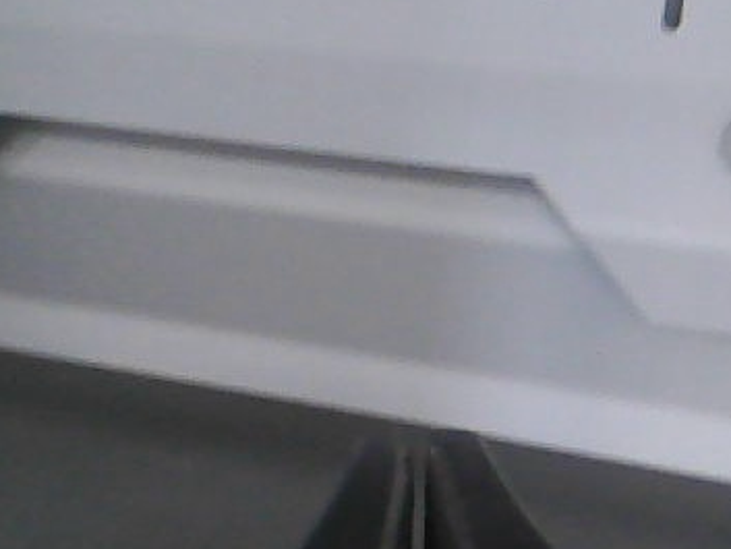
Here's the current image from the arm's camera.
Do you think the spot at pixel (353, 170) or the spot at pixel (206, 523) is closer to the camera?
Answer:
The nearer one is the spot at pixel (206, 523).
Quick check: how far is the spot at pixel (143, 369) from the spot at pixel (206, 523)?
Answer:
Around 33.5 centimetres, point to point.
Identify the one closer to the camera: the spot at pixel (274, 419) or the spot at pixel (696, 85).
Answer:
Pretty sure it's the spot at pixel (696, 85).
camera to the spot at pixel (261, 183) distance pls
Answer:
Looks like 93.7 centimetres.
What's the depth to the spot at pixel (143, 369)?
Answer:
Roughly 101.1 centimetres.
